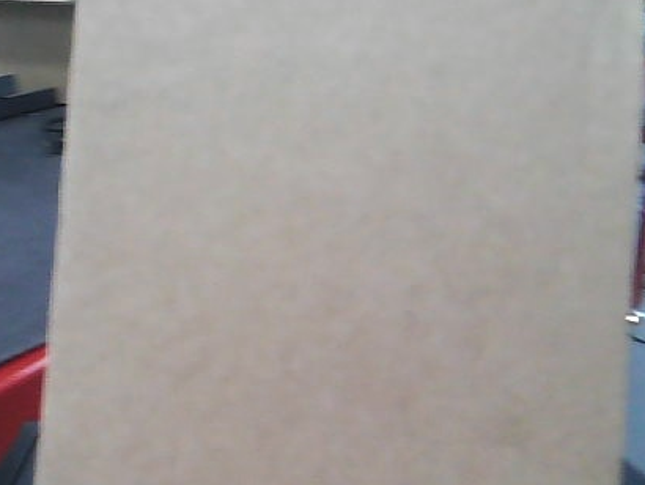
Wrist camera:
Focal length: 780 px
[INFO] camera depth of the spot at (321,186): 3.1 inches
[INFO] depth reading for the spot at (592,213): 3.0 inches
[INFO] the spot at (519,329) distance from lens: 3.0 inches
[INFO] distance camera to the spot at (167,462): 3.0 inches
[INFO] estimated depth of the spot at (414,422): 3.0 inches
[INFO] 3D distance between the spot at (167,462) and the spot at (321,186): 1.2 inches
